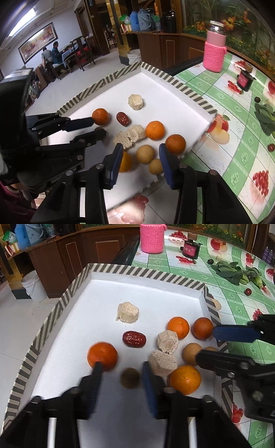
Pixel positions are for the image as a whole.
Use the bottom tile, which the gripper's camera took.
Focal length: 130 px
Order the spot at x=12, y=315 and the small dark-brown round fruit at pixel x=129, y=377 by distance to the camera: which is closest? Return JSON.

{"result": "small dark-brown round fruit at pixel x=129, y=377"}

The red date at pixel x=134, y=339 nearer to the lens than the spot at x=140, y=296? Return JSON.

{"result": true}

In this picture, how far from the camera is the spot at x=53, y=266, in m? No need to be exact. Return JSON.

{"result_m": 1.01}

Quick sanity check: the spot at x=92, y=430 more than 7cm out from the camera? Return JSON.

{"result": true}

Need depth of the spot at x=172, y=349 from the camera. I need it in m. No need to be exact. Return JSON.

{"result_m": 0.15}

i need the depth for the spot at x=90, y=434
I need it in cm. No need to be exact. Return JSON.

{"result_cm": 10}

